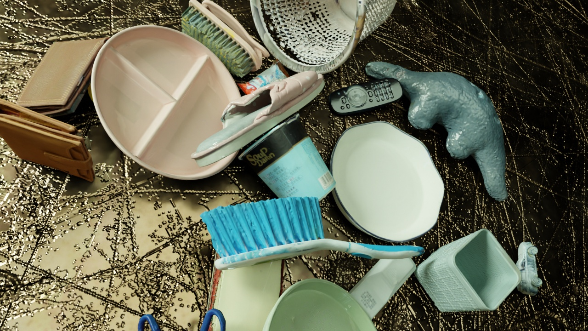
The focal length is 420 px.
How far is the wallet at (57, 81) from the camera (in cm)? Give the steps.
Endpoints: (17, 103), (108, 38)
Actual size: about 15.0 cm
Size in pixels = sqrt((108 - 17)^2 + (103 - 38)^2) = 112 px
Distance from the camera = focal length * actual size / size in pixels = 420 * 15.0 / 112 = 56.2 cm
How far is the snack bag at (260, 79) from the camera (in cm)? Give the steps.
Endpoints: (242, 91), (284, 67)
Actual size: about 8.1 cm
Size in pixels = sqrt((284 - 242)^2 + (91 - 67)^2) = 48 px
Distance from the camera = focal length * actual size / size in pixels = 420 * 8.1 / 48 = 70.9 cm
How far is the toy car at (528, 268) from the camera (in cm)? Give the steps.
Endpoints: (527, 242), (529, 295)
Actual size: about 9.2 cm
Size in pixels = sqrt((529 - 527)^2 + (295 - 242)^2) = 53 px
Distance from the camera = focal length * actual size / size in pixels = 420 * 9.2 / 53 = 72.9 cm
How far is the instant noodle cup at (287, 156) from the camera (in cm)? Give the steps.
Endpoints: (274, 127), (320, 199)
Actual size: about 12.7 cm
Size in pixels = sqrt((320 - 274)^2 + (199 - 127)^2) = 85 px
Distance from the camera = focal length * actual size / size in pixels = 420 * 12.7 / 85 = 62.8 cm
